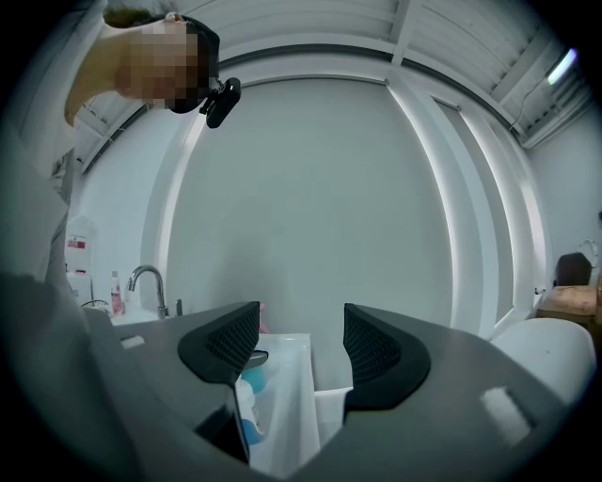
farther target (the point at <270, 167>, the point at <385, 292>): the point at <270, 167>
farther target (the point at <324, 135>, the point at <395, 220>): the point at <324, 135>
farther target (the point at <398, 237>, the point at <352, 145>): the point at <352, 145>
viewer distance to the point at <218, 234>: 59.9 cm
